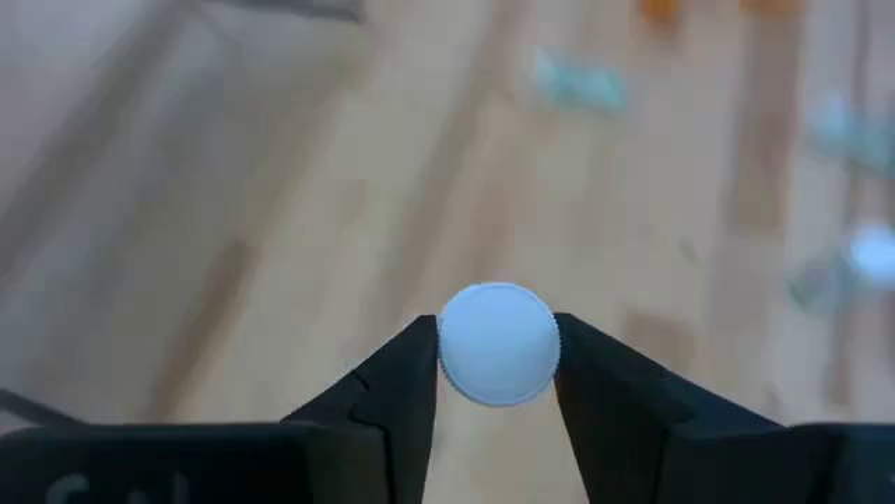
- Euclidean distance to the white-capped medicine bottle from fingertips: 1.5 cm
- gap fingertips the round white cap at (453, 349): 1.8 cm
